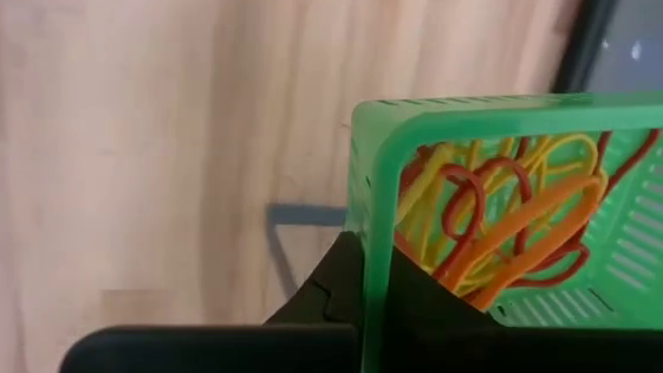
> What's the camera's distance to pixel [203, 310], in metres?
0.293 m
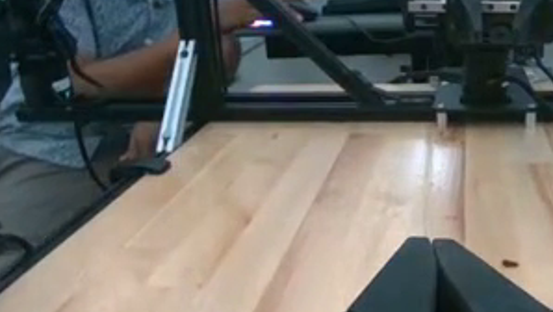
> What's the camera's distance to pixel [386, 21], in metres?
1.089 m
